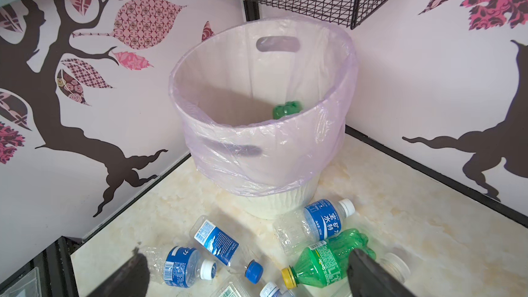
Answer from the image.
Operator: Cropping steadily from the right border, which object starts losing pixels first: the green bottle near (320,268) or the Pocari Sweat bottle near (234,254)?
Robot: the green bottle
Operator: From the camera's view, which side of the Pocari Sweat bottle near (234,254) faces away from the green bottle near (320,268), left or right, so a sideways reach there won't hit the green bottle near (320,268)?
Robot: left
